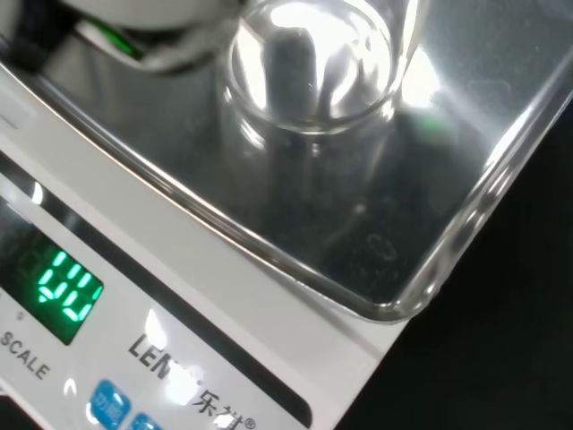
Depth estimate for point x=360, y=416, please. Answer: 0.202m
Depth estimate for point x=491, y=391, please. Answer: 0.206m
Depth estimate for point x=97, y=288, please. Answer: 0.180m
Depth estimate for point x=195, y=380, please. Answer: 0.167m
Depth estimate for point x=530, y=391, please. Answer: 0.206m
